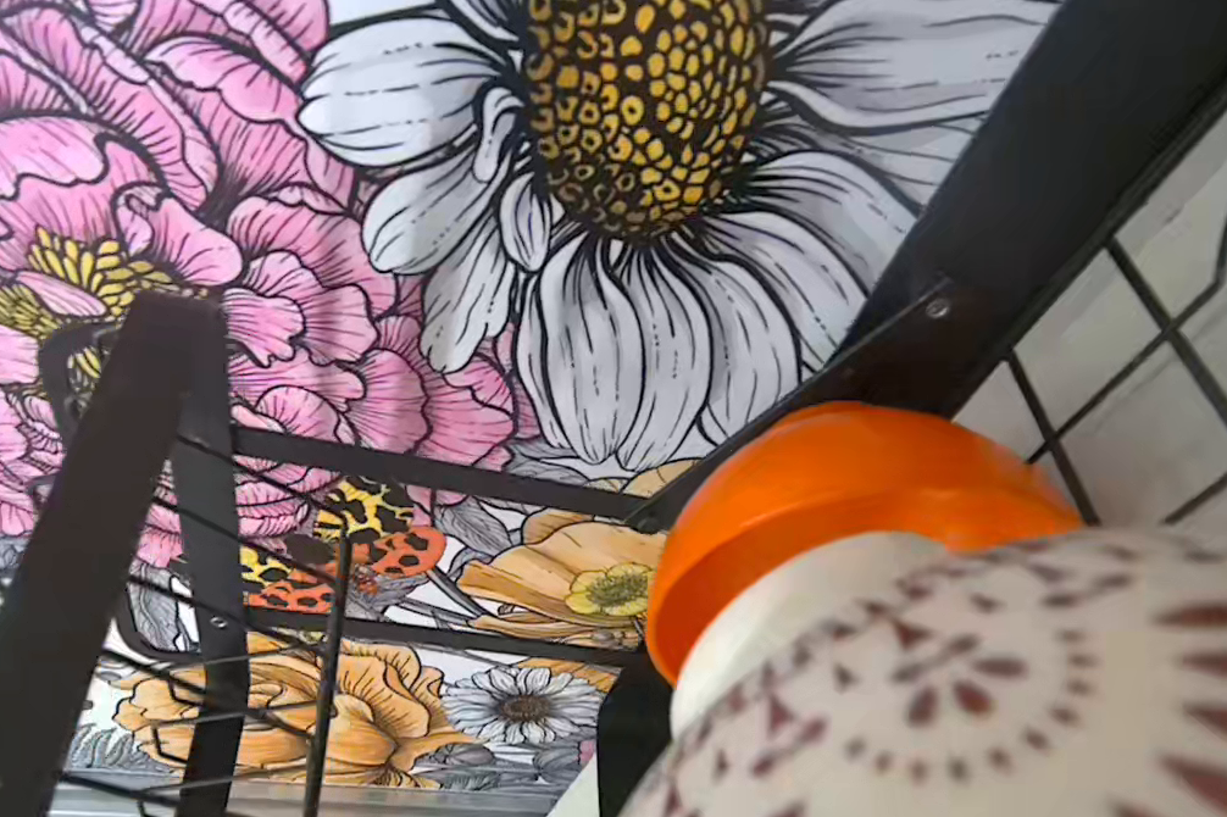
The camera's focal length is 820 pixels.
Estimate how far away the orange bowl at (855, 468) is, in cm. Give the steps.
Actual span ≈ 8.4 cm
Edge pixels: (655, 577), (998, 446)
Span in pixels = √((998 − 655)² + (577 − 446)²) = 367 px
Depth = focal length × actual span / span in pixels = 820 × 8.4 / 367 = 18.8 cm
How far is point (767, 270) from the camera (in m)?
0.311
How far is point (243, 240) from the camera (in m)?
0.294
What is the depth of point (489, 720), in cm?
63.0
